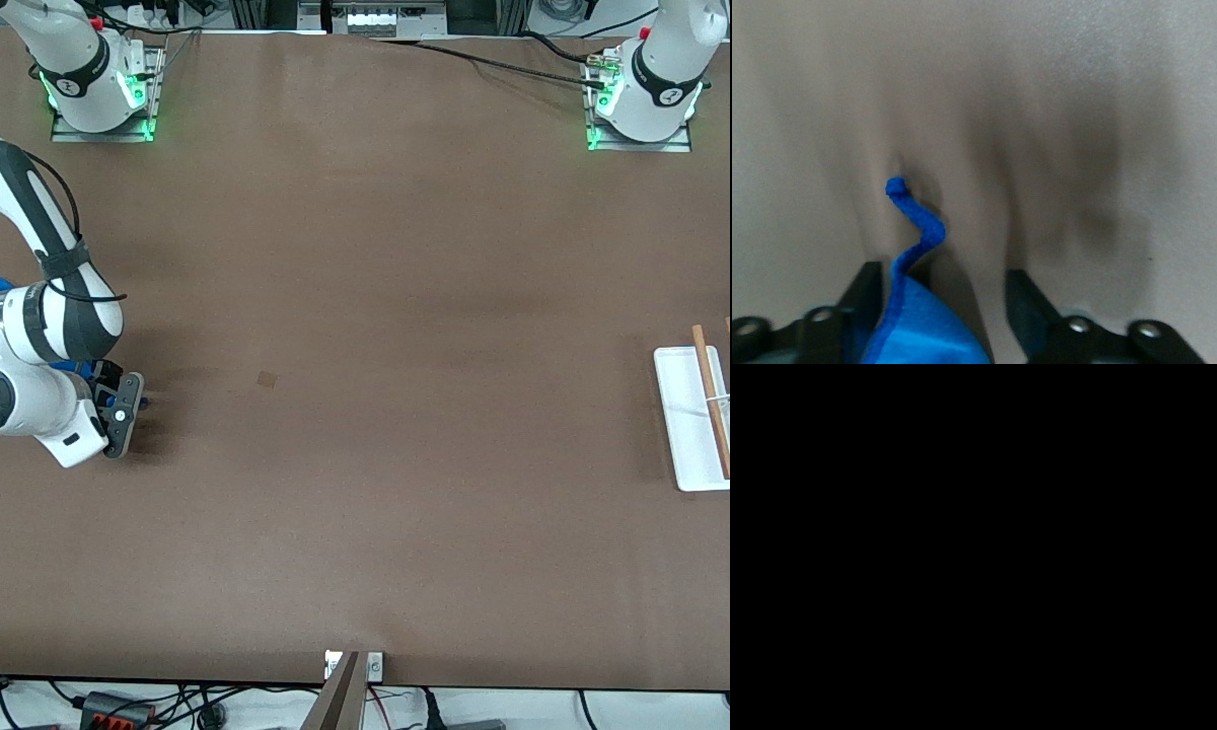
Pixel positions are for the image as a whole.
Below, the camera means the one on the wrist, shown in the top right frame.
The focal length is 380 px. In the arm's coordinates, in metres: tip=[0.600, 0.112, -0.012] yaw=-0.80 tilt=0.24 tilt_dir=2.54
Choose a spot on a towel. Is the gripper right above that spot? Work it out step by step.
Towel: pixel (922, 330)
Spot straight below the gripper: (948, 282)
Error right in the image ≈ 0.000 m
Error up in the image ≈ -0.001 m
Image right, in the arm's axes = (cos(yaw), sin(yaw)) = (cos(-0.80), sin(-0.80)) = (0.697, -0.717)
Image up, in the arm's axes = (-sin(yaw), cos(yaw)) = (0.717, 0.697)
Move = error right × image right + error up × image up = 0.000 × (0.697, -0.717) + (-0.001) × (0.717, 0.697) = (-0.001, -0.001) m
Target = tip + move = (0.600, 0.112) + (-0.001, -0.001) = (0.599, 0.111) m
Length of the move = √((-0.001)² + (-0.001)²) = 0.001 m
Lined up (within 0.02 m)? 0.001 < 0.02, so yes
